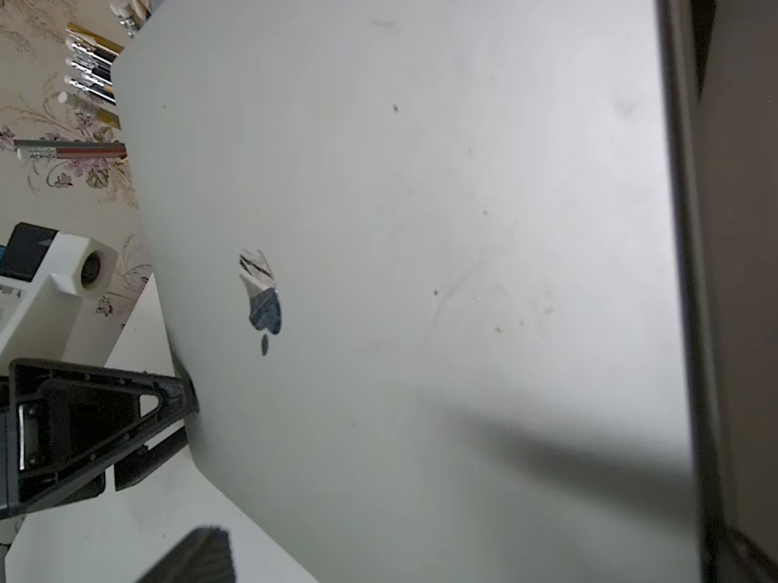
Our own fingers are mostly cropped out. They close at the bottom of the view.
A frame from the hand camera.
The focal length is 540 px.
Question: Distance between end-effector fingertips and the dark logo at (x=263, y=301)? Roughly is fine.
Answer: ~12 centimeters

